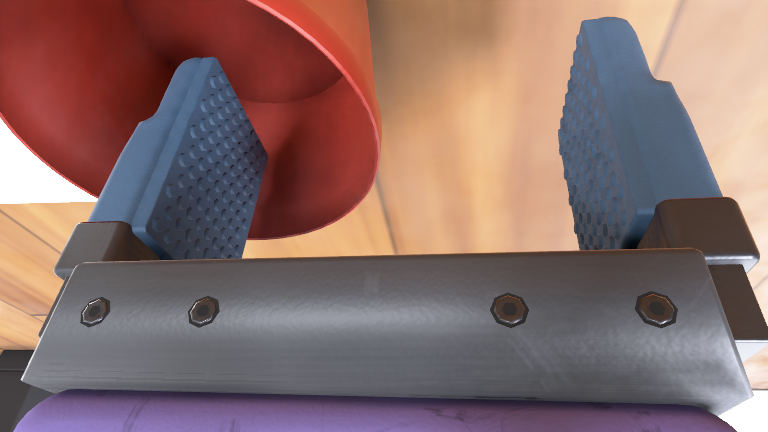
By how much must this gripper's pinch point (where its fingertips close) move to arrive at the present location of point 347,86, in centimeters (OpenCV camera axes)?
(-1.6, -1.1, 2.9)

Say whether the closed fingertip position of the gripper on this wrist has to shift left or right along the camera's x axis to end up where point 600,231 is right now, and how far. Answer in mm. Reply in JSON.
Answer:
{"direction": "right", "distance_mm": 39}

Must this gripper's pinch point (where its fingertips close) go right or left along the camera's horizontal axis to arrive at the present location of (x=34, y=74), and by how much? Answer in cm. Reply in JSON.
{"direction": "left", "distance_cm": 8.8}

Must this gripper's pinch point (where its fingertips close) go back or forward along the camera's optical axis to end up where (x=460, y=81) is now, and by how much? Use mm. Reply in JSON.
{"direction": "forward", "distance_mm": 36}

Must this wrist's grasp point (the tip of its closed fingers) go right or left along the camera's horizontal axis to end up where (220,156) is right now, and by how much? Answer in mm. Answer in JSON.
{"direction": "left", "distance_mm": 45}

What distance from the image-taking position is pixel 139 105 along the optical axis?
0.491 ft

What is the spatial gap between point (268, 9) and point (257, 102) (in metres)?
0.094

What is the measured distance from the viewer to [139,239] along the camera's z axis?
0.305ft

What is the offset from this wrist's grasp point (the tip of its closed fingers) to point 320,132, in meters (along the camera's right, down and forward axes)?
(-0.025, 0.003, 0.032)

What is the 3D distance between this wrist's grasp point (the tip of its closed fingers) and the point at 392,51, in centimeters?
3.5

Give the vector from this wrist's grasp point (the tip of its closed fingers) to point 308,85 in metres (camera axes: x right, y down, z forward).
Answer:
(-0.030, -0.014, 0.038)

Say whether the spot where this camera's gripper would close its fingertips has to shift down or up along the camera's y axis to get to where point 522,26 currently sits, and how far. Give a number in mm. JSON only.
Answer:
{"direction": "up", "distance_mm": 26}

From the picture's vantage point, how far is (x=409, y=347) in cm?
6.2

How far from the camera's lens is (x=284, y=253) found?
0.270 metres

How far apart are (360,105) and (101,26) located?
76 mm

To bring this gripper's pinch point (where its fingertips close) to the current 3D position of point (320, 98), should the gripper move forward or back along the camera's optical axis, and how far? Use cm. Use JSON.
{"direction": "forward", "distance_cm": 3.9}

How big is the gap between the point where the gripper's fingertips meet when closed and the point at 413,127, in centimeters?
5.5

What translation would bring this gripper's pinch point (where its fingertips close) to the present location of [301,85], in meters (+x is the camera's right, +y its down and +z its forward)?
(-0.032, -0.014, 0.038)

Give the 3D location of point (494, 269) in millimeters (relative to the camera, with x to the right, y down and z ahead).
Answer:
(15, 7, 66)

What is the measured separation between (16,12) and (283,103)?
8.4 cm
